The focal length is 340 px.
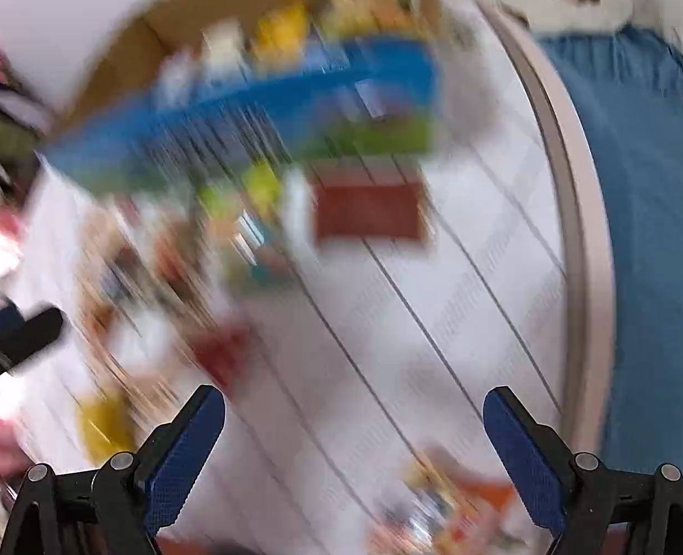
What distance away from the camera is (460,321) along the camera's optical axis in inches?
8.39

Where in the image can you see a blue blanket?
[659,224]

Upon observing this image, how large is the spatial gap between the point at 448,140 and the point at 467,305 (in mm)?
126

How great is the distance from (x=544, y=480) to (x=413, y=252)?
0.180 metres

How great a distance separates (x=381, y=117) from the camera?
18.4 centimetres

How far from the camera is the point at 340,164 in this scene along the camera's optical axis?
23.9 centimetres

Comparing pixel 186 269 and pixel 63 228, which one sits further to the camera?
pixel 63 228

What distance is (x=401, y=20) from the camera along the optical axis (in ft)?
0.752

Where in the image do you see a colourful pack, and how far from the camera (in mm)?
[444, 516], 187 mm

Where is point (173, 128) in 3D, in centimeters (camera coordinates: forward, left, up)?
(17.8, 10.4, 9.3)

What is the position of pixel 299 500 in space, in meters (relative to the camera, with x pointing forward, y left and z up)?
(0.215, 0.033, -0.166)

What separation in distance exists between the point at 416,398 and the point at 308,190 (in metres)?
0.168

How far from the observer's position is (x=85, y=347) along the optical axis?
0.280 meters

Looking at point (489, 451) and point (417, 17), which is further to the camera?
point (417, 17)

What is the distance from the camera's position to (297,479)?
21.9 cm

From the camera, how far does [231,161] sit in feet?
0.745

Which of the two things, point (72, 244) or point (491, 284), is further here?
point (72, 244)

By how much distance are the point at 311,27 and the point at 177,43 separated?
0.635 ft

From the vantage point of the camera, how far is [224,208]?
0.265 metres

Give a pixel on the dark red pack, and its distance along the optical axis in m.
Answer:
[369, 210], 0.238 m
